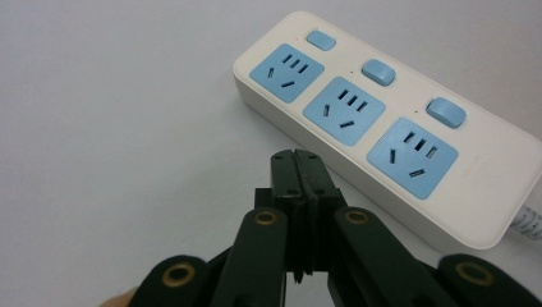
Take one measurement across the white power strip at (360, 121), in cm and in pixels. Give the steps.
True size ≈ 16.9 cm
Edge pixels: (243, 54), (517, 211)
Size in pixels = sqrt((517 - 243)^2 + (211 - 54)^2) = 316 px
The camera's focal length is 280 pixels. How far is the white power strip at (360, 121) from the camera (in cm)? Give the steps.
Depth = focal length * true size / size in pixels = 280 * 16.9 / 316 = 15.0 cm
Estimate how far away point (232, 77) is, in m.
0.21
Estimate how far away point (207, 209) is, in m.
0.17
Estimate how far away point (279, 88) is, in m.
0.16
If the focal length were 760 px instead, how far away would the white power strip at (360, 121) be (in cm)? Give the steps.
Depth = focal length * true size / size in pixels = 760 * 16.9 / 316 = 40.6 cm
